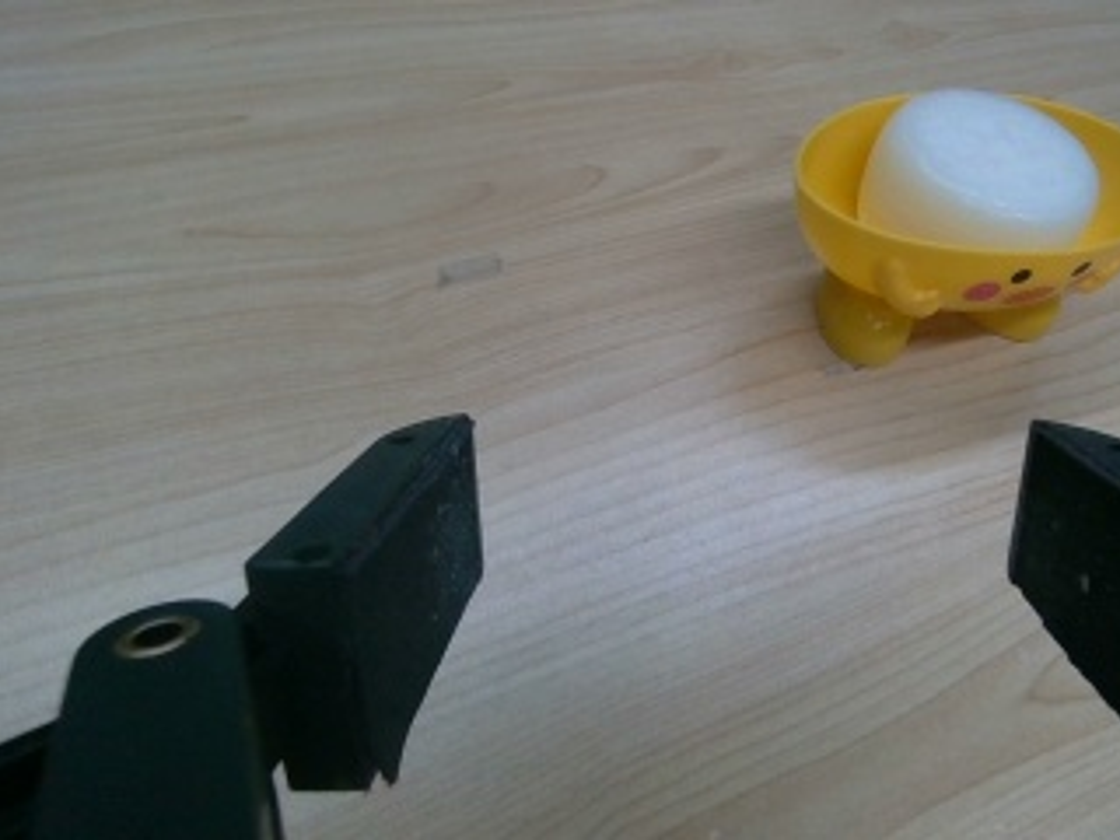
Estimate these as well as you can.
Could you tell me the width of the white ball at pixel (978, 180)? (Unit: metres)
0.064 metres
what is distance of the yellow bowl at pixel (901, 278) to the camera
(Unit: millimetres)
209 millimetres
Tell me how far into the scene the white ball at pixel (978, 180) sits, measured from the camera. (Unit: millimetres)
208 millimetres
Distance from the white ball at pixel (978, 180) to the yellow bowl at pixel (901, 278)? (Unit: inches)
1.3 inches
